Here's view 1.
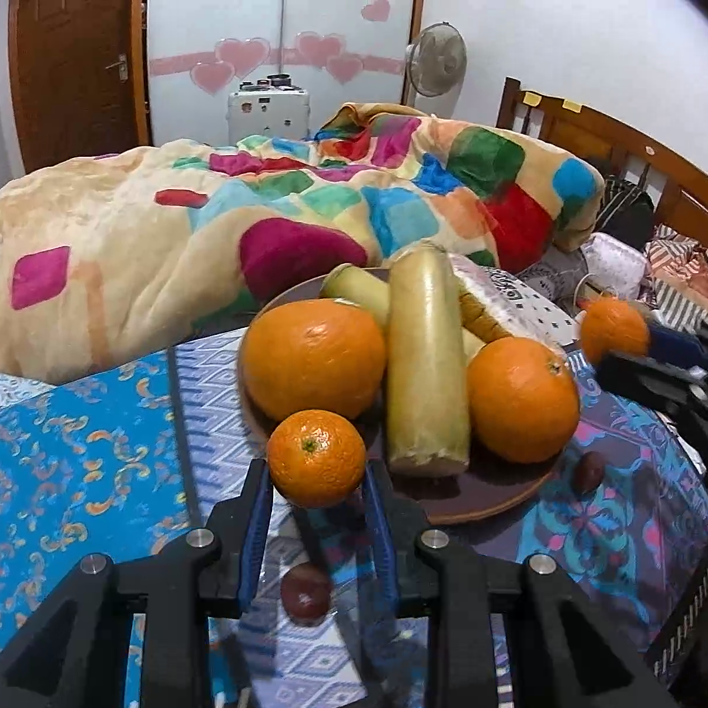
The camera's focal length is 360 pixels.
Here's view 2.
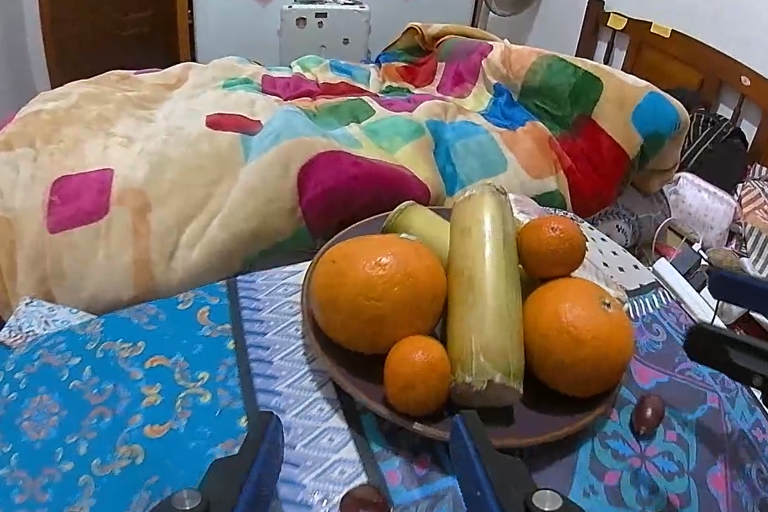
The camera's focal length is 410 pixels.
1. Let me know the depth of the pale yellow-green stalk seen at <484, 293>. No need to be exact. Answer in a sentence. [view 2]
I'd estimate 7 inches.
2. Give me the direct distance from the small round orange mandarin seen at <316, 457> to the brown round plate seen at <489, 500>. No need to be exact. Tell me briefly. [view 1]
Just about 3 inches.
